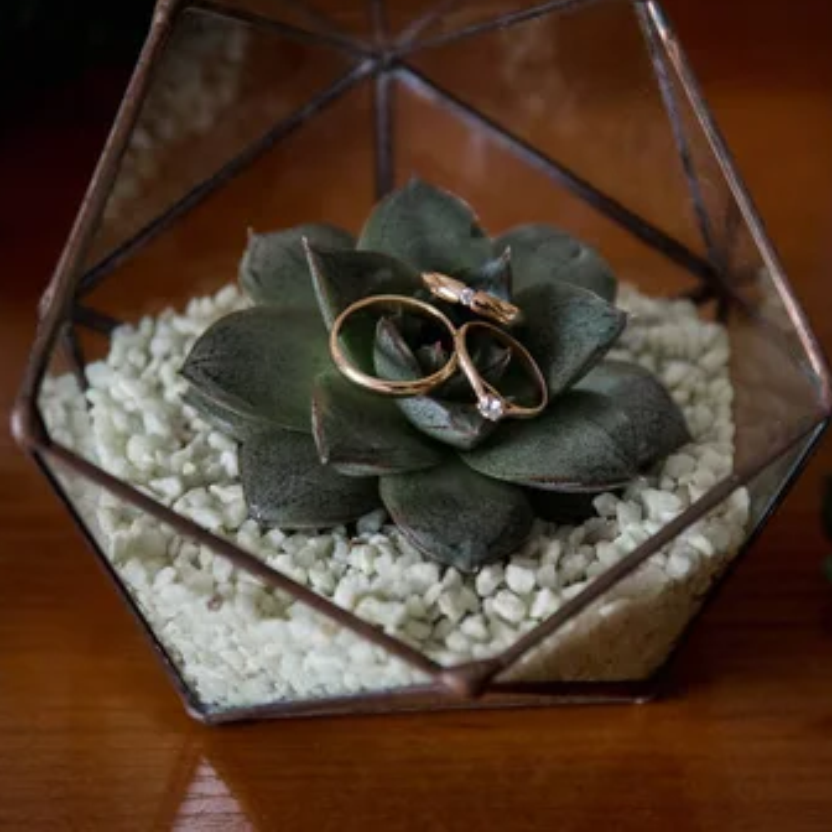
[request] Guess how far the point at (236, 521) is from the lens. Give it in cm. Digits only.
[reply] 36.4
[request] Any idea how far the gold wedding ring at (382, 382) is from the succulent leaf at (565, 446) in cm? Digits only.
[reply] 3.0
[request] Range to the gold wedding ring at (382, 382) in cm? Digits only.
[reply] 35.5
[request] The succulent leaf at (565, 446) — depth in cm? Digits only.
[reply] 35.8
